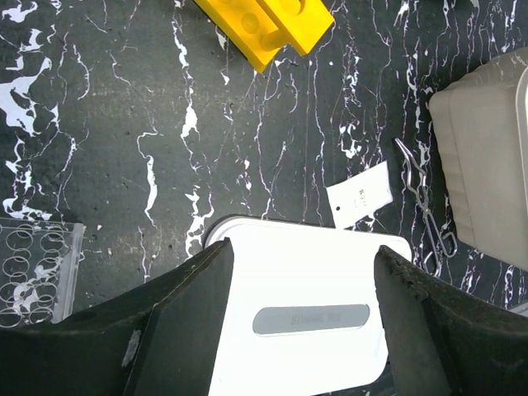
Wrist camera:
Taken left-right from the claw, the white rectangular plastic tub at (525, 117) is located 0.221m right.
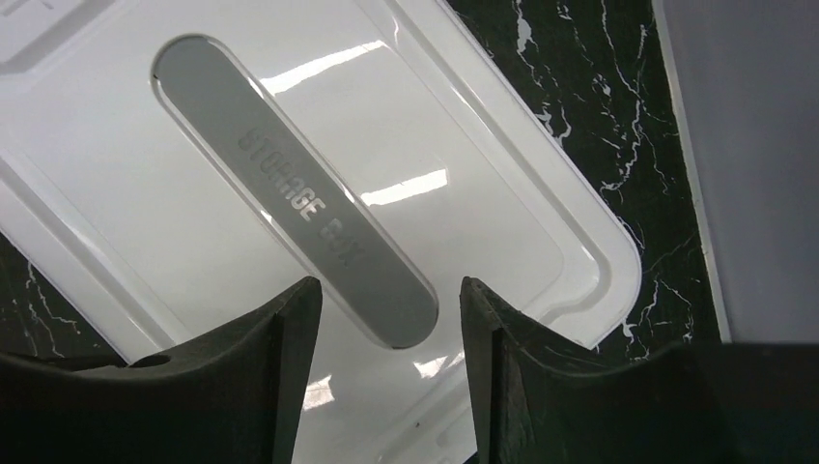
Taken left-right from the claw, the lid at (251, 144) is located 0.060m left.
